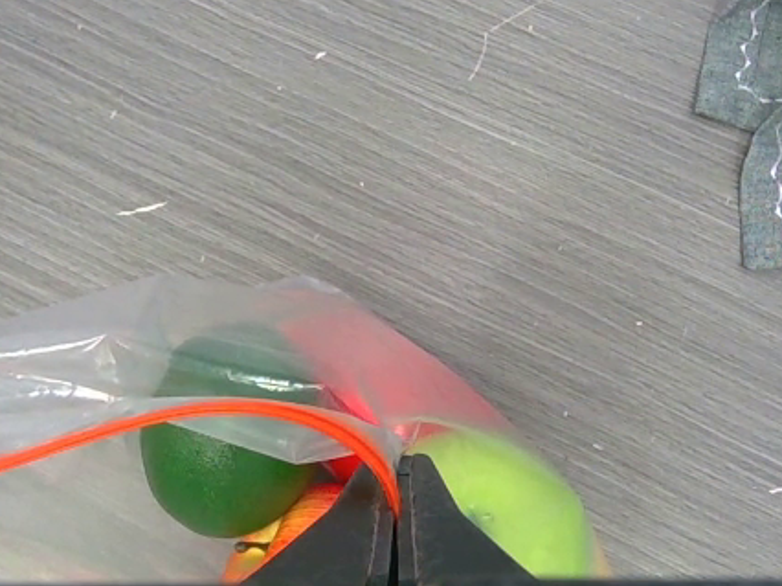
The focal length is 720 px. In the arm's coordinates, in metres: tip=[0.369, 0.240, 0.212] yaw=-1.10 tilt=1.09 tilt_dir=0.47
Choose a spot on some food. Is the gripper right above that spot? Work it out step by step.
Food: at (226, 491)
Where the gripper would land: (407, 509)
Offset right in the image ≈ -0.061 m
Offset up in the image ≈ 0.002 m
Image right, in the arm's axes = (cos(yaw), sin(yaw)) = (cos(-1.10), sin(-1.10)) = (0.454, -0.891)
Image up, in the arm's axes = (-sin(yaw), cos(yaw)) = (0.891, 0.454)
Move = offset right × image right + offset up × image up = -0.061 × (0.454, -0.891) + 0.002 × (0.891, 0.454) = (-0.026, 0.055) m
Goal = tip + move = (0.369, 0.240) + (-0.026, 0.055) = (0.343, 0.295) m
Distance to move = √((-0.026)² + 0.055²) = 0.061 m
Lined up (within 0.02 m)? 0.061 ≥ 0.02, so no
